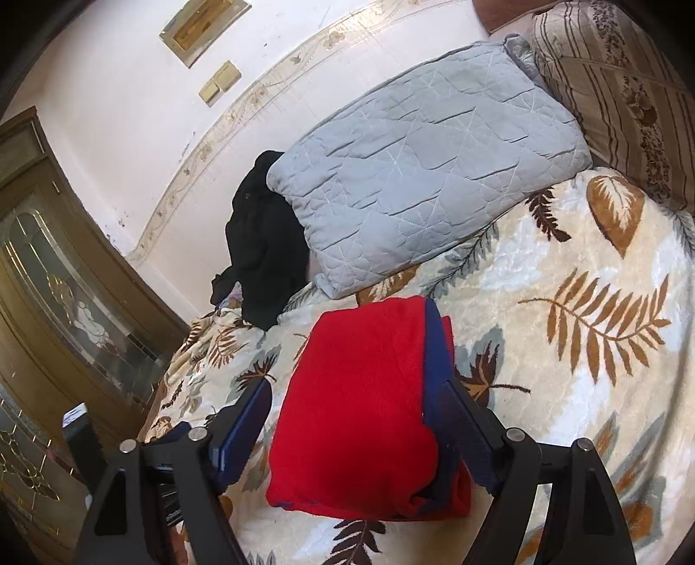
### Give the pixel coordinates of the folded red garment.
361,413

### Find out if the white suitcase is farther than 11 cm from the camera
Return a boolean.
This photo doesn't show any white suitcase.

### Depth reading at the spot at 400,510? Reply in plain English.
Roughly 14 cm from the viewpoint.

